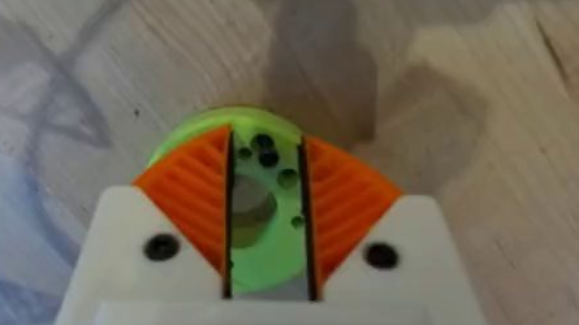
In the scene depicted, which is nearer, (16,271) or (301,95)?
(301,95)

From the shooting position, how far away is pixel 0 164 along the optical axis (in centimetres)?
22.6

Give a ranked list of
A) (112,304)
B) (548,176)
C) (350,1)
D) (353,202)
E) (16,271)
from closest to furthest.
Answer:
(112,304)
(353,202)
(350,1)
(548,176)
(16,271)

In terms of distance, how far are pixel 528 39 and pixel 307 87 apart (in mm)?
95

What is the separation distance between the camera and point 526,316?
0.26 meters

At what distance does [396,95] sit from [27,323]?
9.14 inches

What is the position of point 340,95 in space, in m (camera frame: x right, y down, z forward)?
(0.022, -0.030, 0.213)

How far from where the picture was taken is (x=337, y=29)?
202 millimetres

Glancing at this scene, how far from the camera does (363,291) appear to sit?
0.14 meters

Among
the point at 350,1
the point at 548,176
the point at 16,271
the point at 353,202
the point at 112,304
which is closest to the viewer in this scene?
the point at 112,304

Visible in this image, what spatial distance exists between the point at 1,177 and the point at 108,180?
0.178 feet

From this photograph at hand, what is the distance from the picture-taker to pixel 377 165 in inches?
8.89

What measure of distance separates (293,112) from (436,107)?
0.208 ft

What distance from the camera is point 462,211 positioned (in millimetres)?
235

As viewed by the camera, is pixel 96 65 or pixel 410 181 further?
pixel 410 181

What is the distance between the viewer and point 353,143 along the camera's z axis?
0.725ft

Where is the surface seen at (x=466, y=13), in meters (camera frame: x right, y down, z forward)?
(0.074, -0.062, 0.199)

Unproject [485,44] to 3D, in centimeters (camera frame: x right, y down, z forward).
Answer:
(8.3, -5.0, 20.4)

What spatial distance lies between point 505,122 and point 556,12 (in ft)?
0.16

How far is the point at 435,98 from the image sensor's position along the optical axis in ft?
0.70

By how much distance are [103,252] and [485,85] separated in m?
0.17

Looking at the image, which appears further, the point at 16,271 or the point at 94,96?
the point at 16,271

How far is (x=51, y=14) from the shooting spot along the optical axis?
0.652ft
